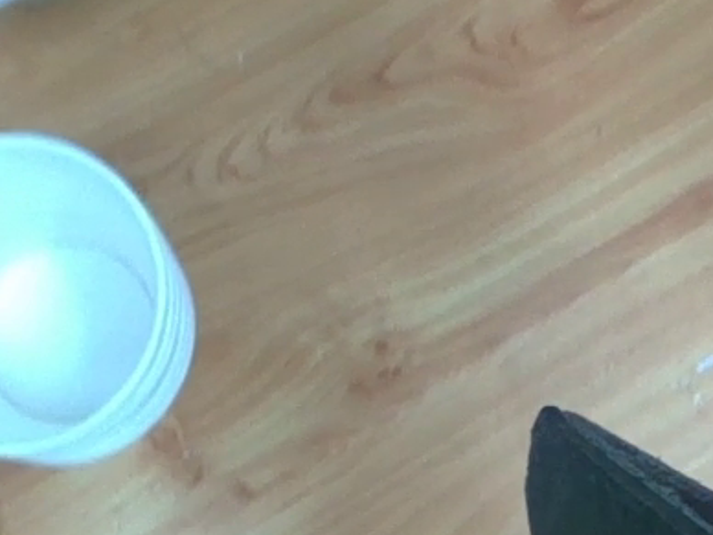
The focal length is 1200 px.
Is the gap between the camera and the spot at (434,144) smaller than 80cm? (yes/no)
Answer: Yes.
Say the depth of the cups @ (22,296). (in cm)
Answer: 40.3
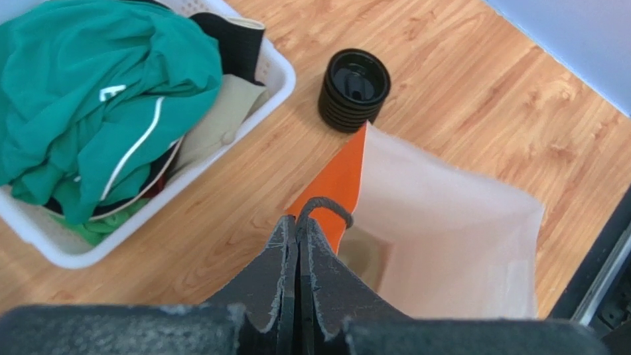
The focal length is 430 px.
Is the gap between the camera and the spot at (529,133) smaller than 100cm? (yes/no)
Answer: Yes.
Say the depth of the spot at (258,225). (in cm)
Answer: 56.9
